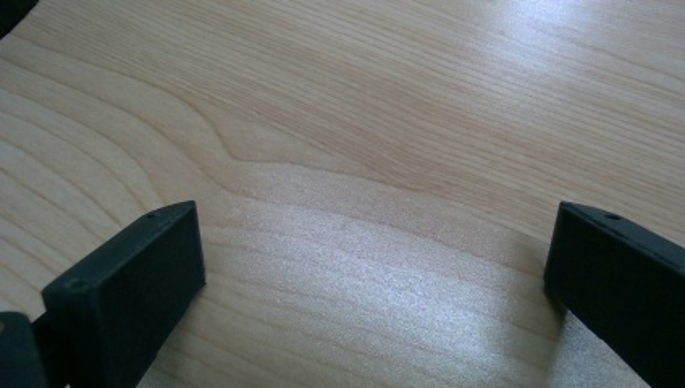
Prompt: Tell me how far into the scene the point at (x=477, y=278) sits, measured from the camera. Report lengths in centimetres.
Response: ~9.7 centimetres.

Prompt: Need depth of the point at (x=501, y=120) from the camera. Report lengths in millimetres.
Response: ~120 millimetres.

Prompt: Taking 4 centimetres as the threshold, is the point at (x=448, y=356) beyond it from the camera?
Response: Yep.

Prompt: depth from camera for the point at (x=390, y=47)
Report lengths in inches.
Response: ~5.3 inches.

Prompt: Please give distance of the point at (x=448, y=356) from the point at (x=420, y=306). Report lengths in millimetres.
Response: ~14 millimetres.

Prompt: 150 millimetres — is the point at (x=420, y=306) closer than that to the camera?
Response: Yep.

